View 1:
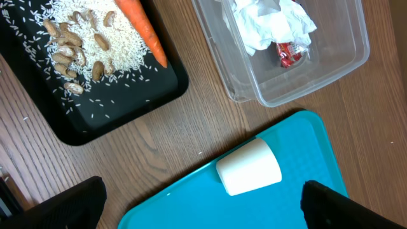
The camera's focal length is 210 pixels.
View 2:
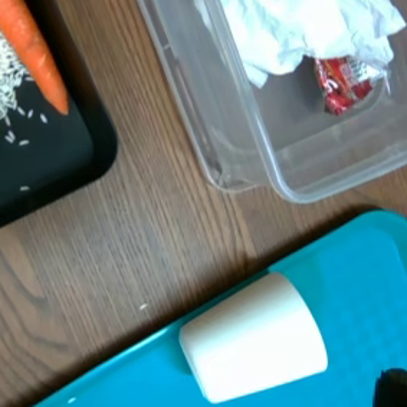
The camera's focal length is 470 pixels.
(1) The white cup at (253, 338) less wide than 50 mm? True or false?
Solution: false
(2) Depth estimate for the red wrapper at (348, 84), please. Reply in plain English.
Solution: 343 mm, roughly.
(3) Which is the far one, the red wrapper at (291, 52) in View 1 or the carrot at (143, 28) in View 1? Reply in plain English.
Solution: I'd go with the red wrapper.
